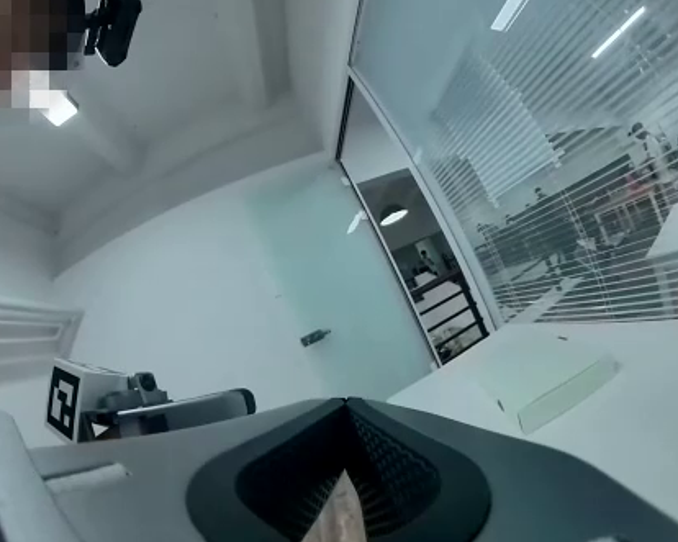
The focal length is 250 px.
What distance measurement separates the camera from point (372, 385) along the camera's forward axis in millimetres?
1720

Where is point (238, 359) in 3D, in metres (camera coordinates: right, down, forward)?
(-0.750, 0.648, 1.711)

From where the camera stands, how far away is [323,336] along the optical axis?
68.27 inches

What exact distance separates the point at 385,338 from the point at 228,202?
65.31 inches

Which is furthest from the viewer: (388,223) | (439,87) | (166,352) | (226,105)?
(388,223)

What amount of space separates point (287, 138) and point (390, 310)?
5.973 ft

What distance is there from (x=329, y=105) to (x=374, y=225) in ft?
3.164

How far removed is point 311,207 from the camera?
6.423 ft

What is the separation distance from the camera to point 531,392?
1.372 ft

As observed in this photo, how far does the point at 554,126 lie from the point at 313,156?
1.884 meters

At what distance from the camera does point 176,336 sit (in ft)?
5.628

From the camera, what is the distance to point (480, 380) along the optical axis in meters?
0.600

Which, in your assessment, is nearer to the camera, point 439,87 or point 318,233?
point 439,87

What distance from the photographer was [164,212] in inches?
74.15

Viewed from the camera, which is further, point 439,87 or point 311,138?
point 311,138

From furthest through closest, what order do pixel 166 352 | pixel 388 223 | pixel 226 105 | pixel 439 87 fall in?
pixel 388 223 → pixel 226 105 → pixel 166 352 → pixel 439 87

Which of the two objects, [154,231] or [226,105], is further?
[226,105]

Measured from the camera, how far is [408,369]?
5.787ft

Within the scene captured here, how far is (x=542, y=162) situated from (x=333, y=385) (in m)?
1.745

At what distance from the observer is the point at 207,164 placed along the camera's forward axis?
2.097m

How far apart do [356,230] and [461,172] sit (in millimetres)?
1147

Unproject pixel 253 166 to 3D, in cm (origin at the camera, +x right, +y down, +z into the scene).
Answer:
(-77.6, -94.2, 209.5)

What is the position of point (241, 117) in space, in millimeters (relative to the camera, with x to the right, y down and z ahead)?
(-982, -1536, 2190)
